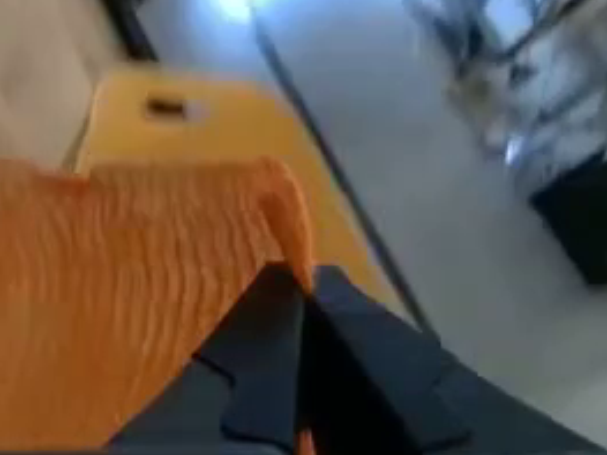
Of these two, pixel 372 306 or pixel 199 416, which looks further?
pixel 372 306

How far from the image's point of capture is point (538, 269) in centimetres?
295.3

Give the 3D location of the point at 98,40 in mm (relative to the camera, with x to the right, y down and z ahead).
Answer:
(-184, -167, 643)

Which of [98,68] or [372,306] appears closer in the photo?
[372,306]

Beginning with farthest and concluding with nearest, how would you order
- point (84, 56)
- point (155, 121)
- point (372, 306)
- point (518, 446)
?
point (84, 56) → point (155, 121) → point (372, 306) → point (518, 446)

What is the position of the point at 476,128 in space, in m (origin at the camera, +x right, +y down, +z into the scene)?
(0.735, -0.431, 3.273)

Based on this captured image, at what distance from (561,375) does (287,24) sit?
1529mm

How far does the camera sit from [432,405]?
0.223 feet

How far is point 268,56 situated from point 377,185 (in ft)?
1.835

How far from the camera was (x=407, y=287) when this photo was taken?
229.4 centimetres

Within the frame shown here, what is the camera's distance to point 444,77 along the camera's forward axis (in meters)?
3.340

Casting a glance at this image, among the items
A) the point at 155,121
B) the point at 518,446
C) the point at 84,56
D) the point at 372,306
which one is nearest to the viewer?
the point at 518,446

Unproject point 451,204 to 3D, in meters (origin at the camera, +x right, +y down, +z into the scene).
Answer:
(0.526, -0.088, 2.766)

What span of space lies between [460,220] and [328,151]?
619 mm

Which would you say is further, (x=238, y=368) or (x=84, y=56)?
(x=84, y=56)

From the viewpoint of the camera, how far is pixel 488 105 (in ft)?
11.156

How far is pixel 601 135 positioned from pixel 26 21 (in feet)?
10.096

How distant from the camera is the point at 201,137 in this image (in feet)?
1.814

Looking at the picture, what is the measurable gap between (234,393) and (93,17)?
64.7 centimetres

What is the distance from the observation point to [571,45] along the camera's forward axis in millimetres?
3531

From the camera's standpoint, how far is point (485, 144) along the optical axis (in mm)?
3252

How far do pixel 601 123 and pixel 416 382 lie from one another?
350.5 cm

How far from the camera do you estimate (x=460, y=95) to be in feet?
10.914
